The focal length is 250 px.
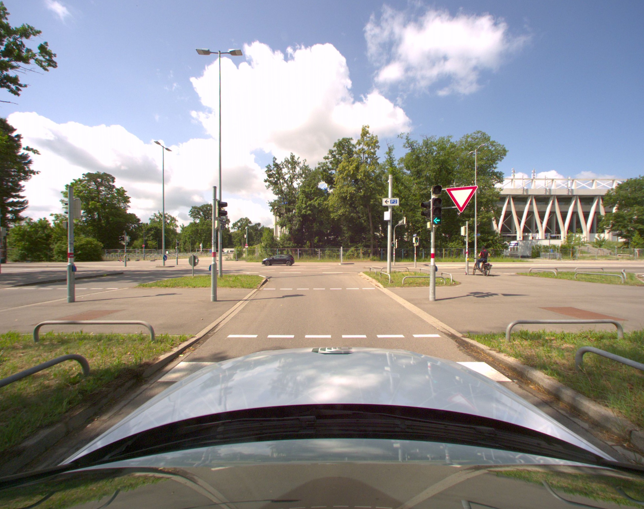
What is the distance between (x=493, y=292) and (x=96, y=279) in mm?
19337

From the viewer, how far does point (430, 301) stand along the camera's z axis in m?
7.33

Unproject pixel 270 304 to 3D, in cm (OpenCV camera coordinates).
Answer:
(-152, 145, 744)

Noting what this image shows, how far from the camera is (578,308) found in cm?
622

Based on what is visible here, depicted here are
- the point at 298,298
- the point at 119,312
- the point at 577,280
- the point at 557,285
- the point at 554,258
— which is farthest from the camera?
the point at 554,258

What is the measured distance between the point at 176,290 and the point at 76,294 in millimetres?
3413

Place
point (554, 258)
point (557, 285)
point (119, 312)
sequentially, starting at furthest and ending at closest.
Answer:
point (554, 258)
point (557, 285)
point (119, 312)

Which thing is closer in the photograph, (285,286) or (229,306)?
(229,306)

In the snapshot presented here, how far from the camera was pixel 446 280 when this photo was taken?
11.3m

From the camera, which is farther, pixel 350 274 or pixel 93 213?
pixel 93 213

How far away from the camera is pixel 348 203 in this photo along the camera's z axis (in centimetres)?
4262

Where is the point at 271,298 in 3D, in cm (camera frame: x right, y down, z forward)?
(-171, 145, 846)

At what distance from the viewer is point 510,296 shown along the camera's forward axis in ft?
25.7

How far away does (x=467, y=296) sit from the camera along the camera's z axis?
26.2 feet

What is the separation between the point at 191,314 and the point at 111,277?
43.1 feet

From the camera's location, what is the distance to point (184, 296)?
8300mm

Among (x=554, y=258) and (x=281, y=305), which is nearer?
(x=281, y=305)

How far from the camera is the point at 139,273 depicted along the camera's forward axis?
17623 mm

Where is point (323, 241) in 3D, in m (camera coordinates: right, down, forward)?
(0.37, -2.60, 50.63)

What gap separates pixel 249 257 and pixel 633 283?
4222cm

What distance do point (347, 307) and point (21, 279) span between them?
17.9 m

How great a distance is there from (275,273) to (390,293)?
31.5 feet

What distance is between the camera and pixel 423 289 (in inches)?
376
